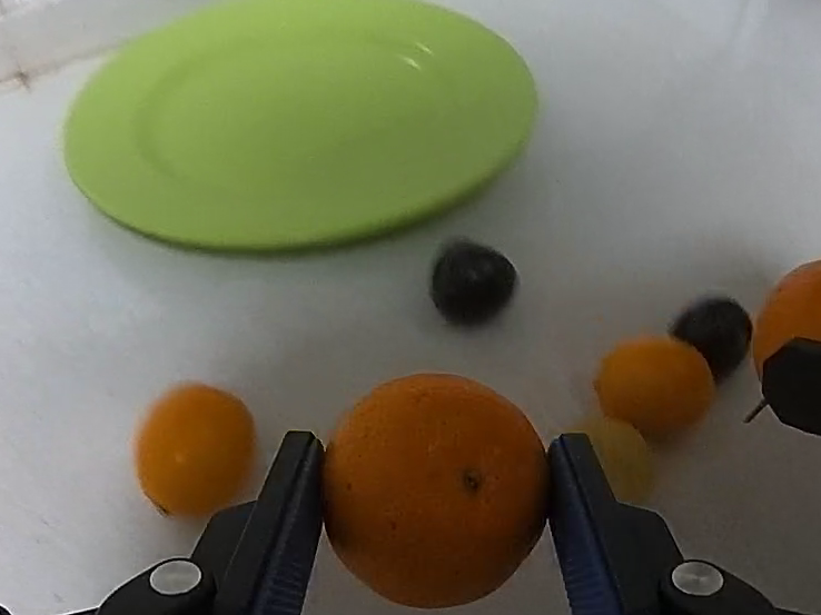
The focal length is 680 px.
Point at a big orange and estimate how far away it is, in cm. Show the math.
Pixel: (433, 463)
Edge pixels: (324, 490), (546, 490)
Size in pixels = 546 - 324 = 222 px
Real size ≈ 3.6 cm
Distance = focal length · real size / size in pixels = 680 · 3.6 / 222 = 11.0 cm
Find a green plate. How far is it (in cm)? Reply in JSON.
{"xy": [316, 116], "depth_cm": 30.8}
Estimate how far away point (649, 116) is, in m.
0.33
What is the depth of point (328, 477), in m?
0.11
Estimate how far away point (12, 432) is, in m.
0.19
